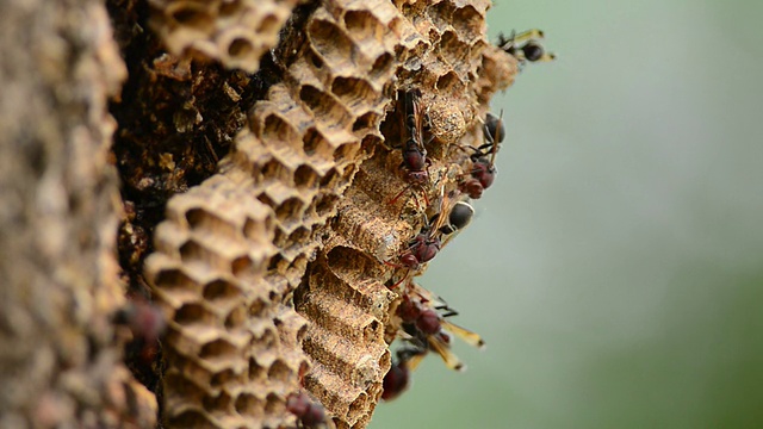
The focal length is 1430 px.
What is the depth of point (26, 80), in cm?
10.0
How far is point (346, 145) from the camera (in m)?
0.132
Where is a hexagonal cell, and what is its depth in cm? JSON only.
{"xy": [326, 107], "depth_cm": 13.1}
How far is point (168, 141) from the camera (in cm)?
12.8
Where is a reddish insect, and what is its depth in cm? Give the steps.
Position in the image: (414, 144)
Endpoints: (411, 89), (416, 200)
Size in the image = sqrt((416 - 411)^2 + (200 - 89)^2) = 111 px
Actual size: about 1.1 cm
Depth = focal length * actual size / size in the image = 1430 * 1.1 / 111 = 14.2 cm
